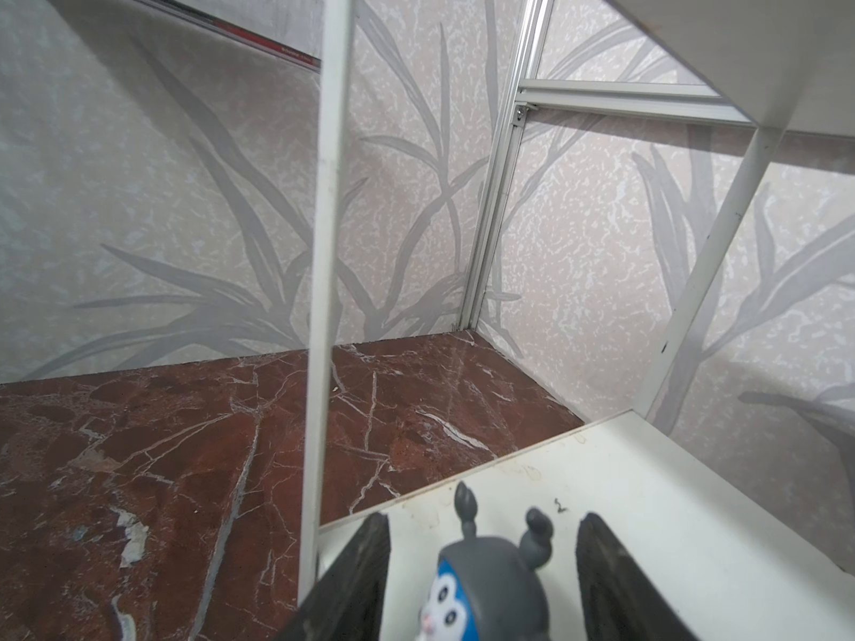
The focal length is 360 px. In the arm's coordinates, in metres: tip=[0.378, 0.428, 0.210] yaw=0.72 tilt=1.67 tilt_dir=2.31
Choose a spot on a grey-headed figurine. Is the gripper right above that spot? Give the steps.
Grey-headed figurine: pixel (489, 577)
Going straight down, the gripper lands at: (474, 529)
Error right in the image ≈ 0.002 m
Error up in the image ≈ -0.016 m
Image right, in the arm's axes = (cos(yaw), sin(yaw)) = (cos(0.72), sin(0.72)) = (0.752, 0.659)
Image up, in the arm's axes = (-sin(yaw), cos(yaw)) = (-0.659, 0.752)
Move = error right × image right + error up × image up = 0.002 × (0.752, 0.659) + (-0.016) × (-0.659, 0.752) = (0.012, -0.011) m
Target = tip + move = (0.378, 0.428) + (0.012, -0.011) = (0.390, 0.417) m
Length of the move = √(0.012² + (-0.011)²) = 0.016 m
Lined up (within 0.02 m)? 0.016 < 0.02, so yes
